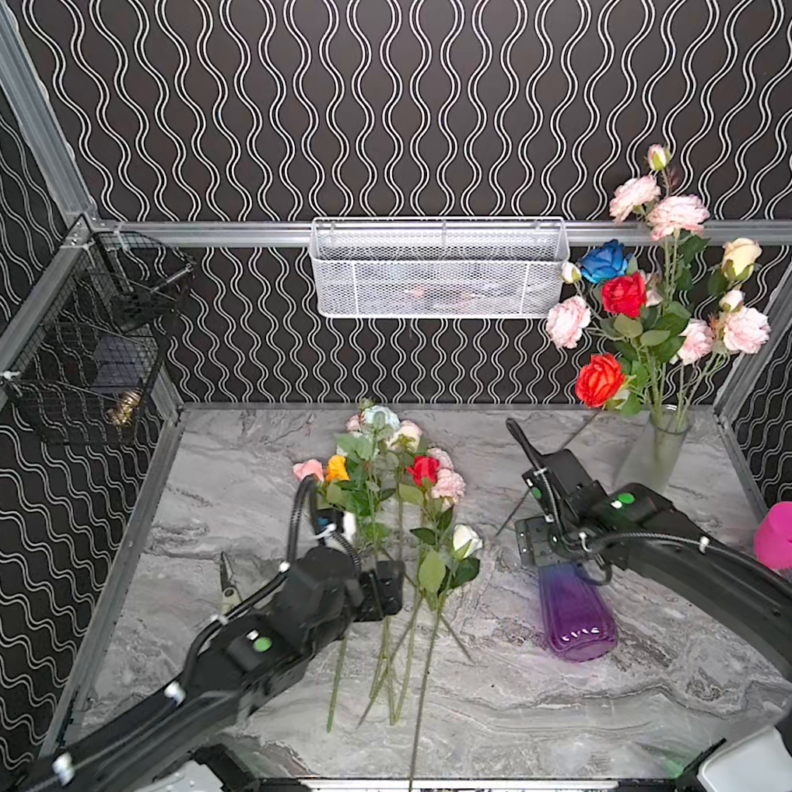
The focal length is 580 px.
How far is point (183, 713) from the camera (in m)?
0.506
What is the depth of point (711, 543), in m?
0.542
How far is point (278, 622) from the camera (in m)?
0.614
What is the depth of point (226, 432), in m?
1.187
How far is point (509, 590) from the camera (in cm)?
96.4
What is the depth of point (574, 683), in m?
0.870
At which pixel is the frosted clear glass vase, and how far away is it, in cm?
(669, 424), 95.5 cm
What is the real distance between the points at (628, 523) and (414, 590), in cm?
46.4
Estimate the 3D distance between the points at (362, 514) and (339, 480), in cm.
8.5
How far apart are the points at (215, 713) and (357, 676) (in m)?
0.377
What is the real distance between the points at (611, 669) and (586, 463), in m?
0.401
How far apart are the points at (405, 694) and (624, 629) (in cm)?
36.0
